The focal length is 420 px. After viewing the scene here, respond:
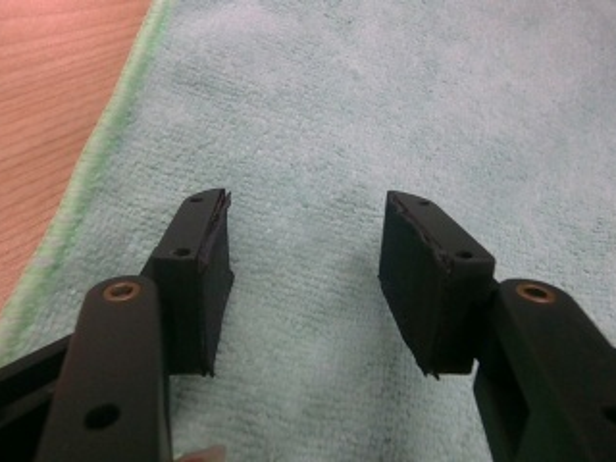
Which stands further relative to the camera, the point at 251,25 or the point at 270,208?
the point at 251,25

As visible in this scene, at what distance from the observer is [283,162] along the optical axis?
11.7cm

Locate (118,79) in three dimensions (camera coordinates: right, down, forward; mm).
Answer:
(-56, -45, 120)

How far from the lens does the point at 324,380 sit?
9.5cm

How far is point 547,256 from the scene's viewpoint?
133 millimetres

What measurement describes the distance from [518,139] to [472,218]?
4.7cm

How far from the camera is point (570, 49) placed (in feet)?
0.627

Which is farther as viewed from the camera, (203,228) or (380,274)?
(380,274)

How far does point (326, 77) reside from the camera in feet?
0.454

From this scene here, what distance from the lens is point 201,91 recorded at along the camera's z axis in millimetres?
119

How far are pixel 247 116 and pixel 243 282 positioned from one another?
5.0cm

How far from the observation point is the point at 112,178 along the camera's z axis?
9.9 centimetres

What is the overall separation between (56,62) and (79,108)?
0.018 m

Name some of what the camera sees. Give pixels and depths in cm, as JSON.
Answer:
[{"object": "towel", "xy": [451, 116], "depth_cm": 15.0}]

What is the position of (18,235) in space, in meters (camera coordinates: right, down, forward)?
(-0.072, 0.001, 0.098)

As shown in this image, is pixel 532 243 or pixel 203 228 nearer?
pixel 203 228

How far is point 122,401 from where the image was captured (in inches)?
1.93

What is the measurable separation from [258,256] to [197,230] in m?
0.026
